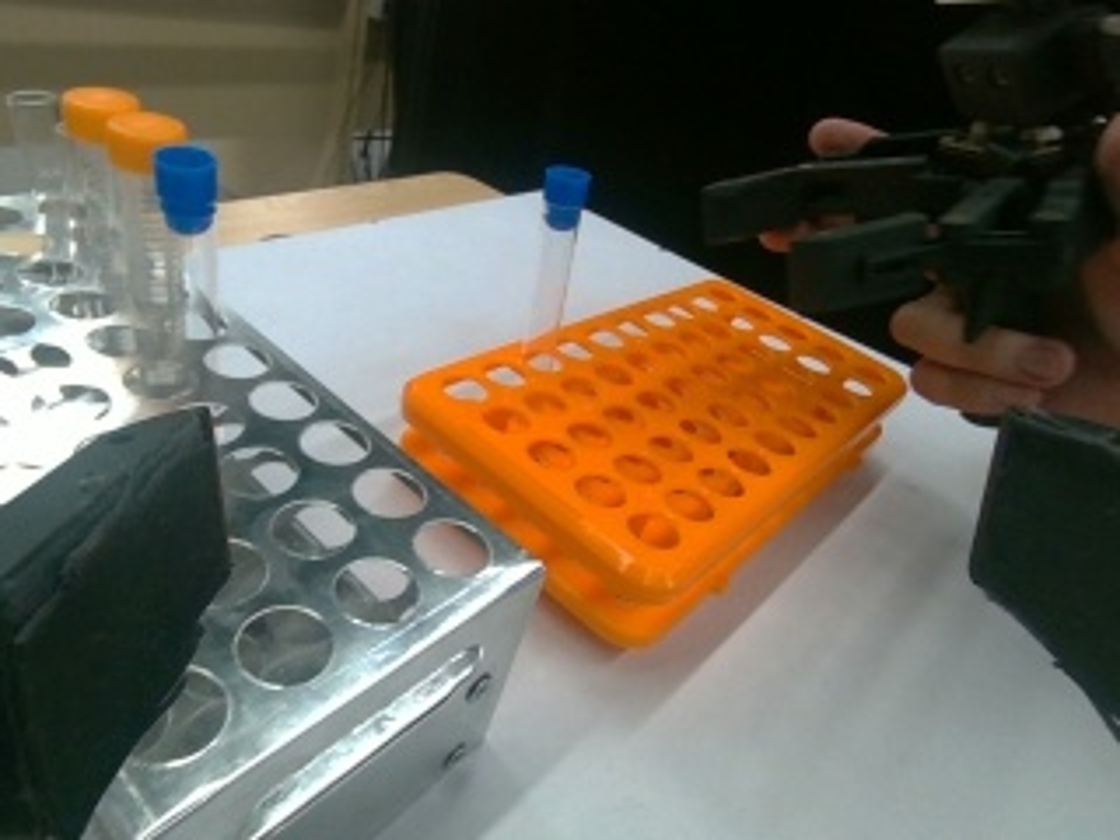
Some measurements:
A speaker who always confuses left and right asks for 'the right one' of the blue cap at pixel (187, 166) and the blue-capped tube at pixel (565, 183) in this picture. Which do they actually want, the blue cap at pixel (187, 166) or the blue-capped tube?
the blue cap
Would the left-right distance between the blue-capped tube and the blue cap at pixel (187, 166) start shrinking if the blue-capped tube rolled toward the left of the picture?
yes
